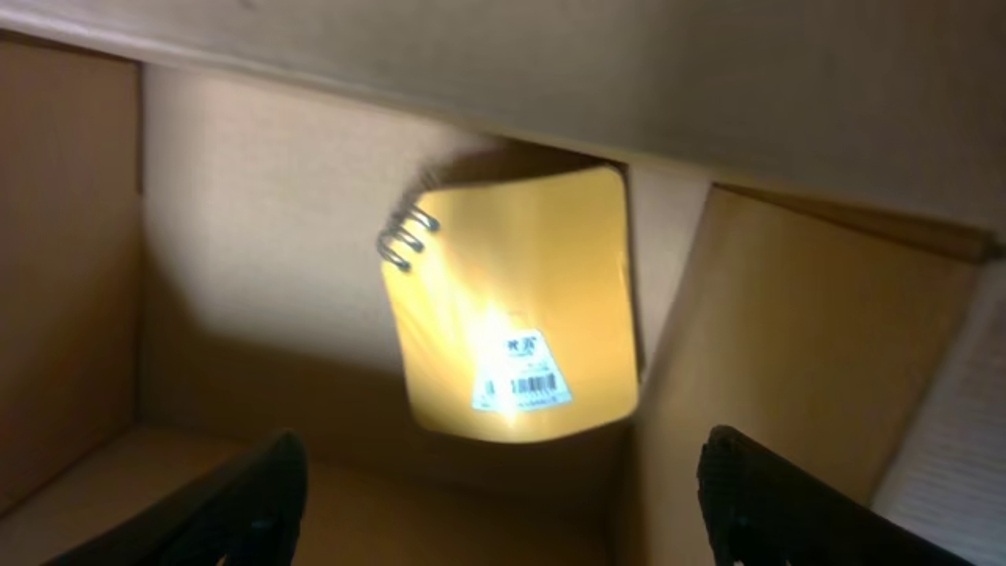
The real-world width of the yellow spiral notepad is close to 73 millimetres.
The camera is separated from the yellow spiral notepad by 146 millimetres.
